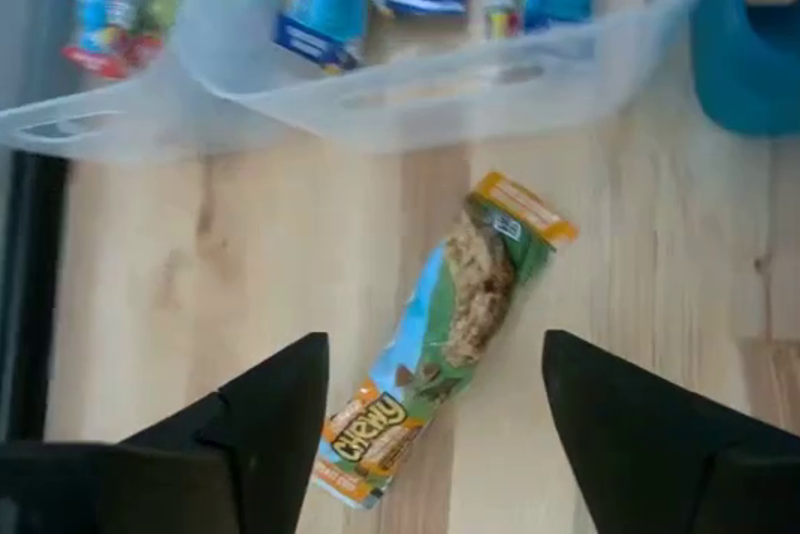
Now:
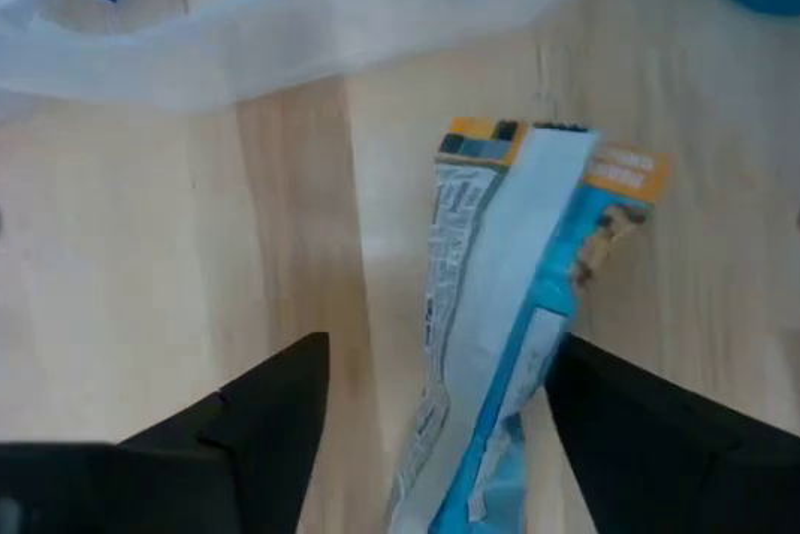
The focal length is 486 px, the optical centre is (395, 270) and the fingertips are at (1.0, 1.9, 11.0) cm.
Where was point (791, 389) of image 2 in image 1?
[743, 379]
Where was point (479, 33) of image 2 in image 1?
[555, 129]
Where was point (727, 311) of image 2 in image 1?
[702, 320]
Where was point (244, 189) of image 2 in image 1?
[397, 205]
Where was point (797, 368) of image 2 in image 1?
[748, 364]
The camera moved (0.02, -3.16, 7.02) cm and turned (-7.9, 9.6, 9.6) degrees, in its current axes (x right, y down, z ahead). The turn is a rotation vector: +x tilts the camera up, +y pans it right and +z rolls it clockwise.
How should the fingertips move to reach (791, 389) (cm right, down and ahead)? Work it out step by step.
Same point in image 1: (743, 379)
Lens distortion: small
Corrected for the turn = (743, 379) rotated by (7.9, -9.6, -9.6) degrees = (635, 257)
Disparity in x = 635 − 791 = -156 px
Pixels from centre = 635 − 395 = 240 px
Depth = (focal length × move right − pixels from centre × move ahead) / disparity = (486 × 0.02 − 240 × 7.02) / (-156) = (9.72 − 1684.8) / (-156) = -1675.08 / (-156) = 10.7 cm
Right of the camera ≈ 8.9 cm
Down from the camera ≈ 2.7 cm
From the fingertips = (right, down, depth) − fingertips = (8.9, 2.7, 10.7) − (1.0, 1.9, 11.0) = (7.9, 0.8, -0.3) cm
Between the fingers? no
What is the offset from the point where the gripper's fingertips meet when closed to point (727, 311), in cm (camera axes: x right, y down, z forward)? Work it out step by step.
Same point in image 1: (702, 320)
Lens distortion: small
Corrected for the turn = (702, 320) rotated by (7.9, -9.6, -9.6) degrees = (597, 210)
Disparity in x = 597 − 727 = -130 px
Pixels from centre = 597 − 395 = 202 px
Depth = (focal length × move right − pixels from centre × move ahead) / disparity = (486 × 0.02 − 202 × 7.02) / (-130) = (9.72 − 1418.04) / (-130) = -1408.32 / (-130) = 10.8 cm
Right of the camera = (x − centre x) × depth / focal length = (727 − 395) × 10.8 / 486 = 7.4 cm
Down from the camera = (y − centre y) × depth / focal length = (311 − 270) × 10.8 / 486 = 0.9 cm
From the fingertips = (right, down, depth) − fingertips = (7.4, 0.9, 10.8) − (1.0, 1.9, 11.0) = (6.4, -1.0, -0.2) cm
Between the fingers? no
